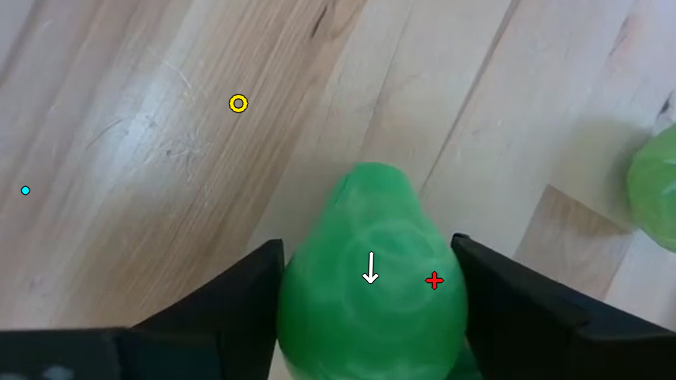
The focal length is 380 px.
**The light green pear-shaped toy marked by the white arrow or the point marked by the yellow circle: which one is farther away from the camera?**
It would be the point marked by the yellow circle.

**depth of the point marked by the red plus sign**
It's 77 mm away.

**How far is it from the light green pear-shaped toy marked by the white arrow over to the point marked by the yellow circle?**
Around 67 mm, point to point.

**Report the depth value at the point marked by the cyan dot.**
Around 99 mm.

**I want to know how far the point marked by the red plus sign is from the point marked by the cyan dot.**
Around 108 mm, point to point.

